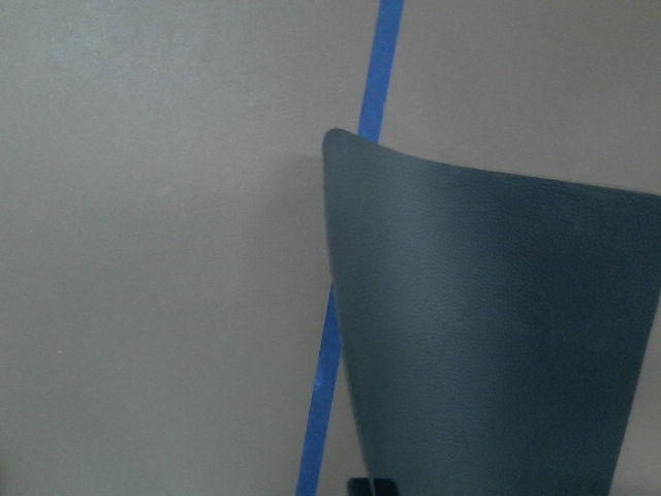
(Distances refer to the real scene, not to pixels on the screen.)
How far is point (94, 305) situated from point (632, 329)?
24.8cm

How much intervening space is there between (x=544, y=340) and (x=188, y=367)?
16.6cm

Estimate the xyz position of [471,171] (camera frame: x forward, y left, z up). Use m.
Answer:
(0.204, -0.060, 0.032)

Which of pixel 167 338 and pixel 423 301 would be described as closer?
pixel 423 301

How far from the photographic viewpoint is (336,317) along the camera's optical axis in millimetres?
219

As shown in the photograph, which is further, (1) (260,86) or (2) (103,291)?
(2) (103,291)

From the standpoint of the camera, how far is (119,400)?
23.8 centimetres

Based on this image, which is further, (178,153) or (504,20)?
(178,153)

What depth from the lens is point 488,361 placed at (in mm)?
211

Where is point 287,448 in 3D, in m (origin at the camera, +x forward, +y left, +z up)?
(0.231, 0.021, -0.098)

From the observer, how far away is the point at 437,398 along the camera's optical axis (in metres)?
0.214

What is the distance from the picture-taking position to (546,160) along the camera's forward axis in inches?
7.89

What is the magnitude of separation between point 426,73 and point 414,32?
0.018m

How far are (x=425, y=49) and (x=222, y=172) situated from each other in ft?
0.337

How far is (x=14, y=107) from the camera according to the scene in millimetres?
225

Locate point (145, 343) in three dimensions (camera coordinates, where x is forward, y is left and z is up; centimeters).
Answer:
(23.3, 9.1, -4.8)

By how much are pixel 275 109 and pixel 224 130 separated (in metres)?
0.025

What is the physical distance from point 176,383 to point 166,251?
66 mm

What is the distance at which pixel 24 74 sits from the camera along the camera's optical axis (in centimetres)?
22.2

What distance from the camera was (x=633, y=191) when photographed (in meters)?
0.199

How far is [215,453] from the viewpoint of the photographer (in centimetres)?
23.5
